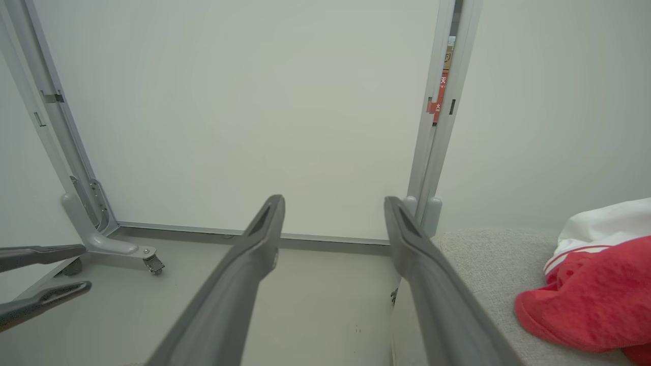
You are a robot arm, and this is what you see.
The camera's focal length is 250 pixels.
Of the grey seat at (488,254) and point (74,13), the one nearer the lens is the grey seat at (488,254).
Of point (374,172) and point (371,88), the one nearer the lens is point (371,88).
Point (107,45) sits 58 cm from the camera.
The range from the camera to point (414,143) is 63 cm.
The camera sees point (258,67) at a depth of 58 cm.
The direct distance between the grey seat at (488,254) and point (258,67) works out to 58 cm.
